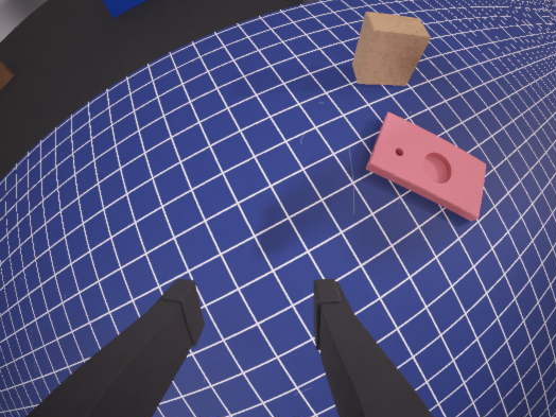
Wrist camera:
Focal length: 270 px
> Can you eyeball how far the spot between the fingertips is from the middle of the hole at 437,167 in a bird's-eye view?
roughly 14 cm
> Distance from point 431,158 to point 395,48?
roughly 8 cm
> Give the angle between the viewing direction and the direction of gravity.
roughly 15 degrees
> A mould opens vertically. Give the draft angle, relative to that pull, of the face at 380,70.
roughly 0 degrees
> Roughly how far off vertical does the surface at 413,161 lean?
roughly 90 degrees
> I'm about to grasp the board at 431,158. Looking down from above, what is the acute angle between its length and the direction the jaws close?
roughly 27 degrees
